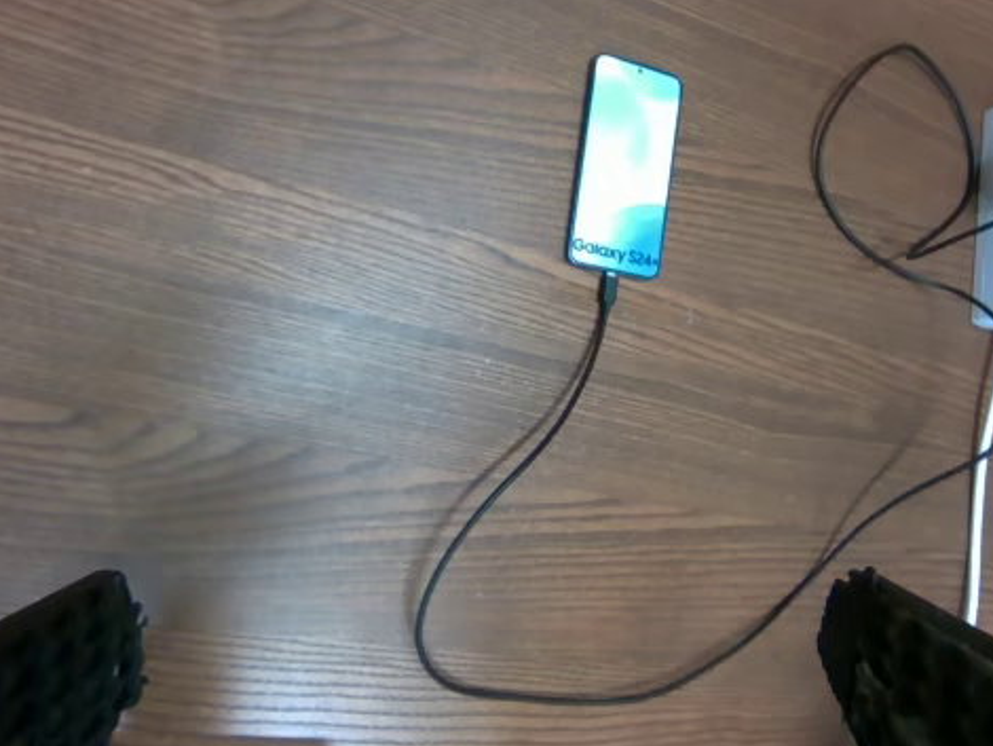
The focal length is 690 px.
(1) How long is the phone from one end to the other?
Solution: close to 6.1 inches
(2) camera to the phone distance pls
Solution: 19.6 inches from the camera.
